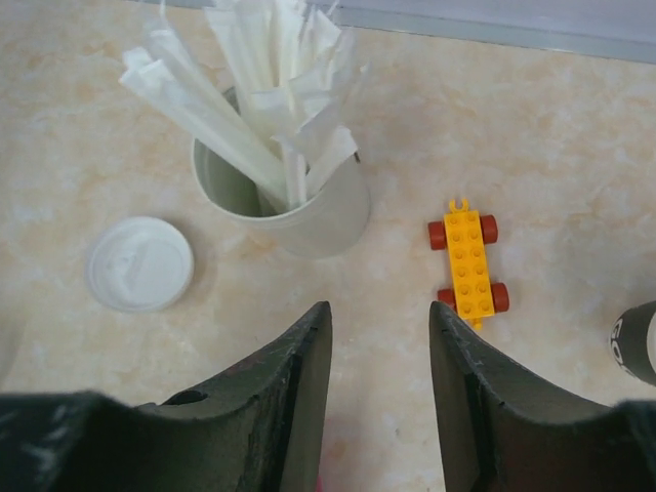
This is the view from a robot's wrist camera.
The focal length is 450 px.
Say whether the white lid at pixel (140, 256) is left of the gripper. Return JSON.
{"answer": true}
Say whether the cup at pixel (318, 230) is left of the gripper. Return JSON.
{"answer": true}
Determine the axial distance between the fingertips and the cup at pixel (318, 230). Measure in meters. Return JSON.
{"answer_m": 0.151}
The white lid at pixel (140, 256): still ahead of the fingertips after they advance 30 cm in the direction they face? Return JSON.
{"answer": false}
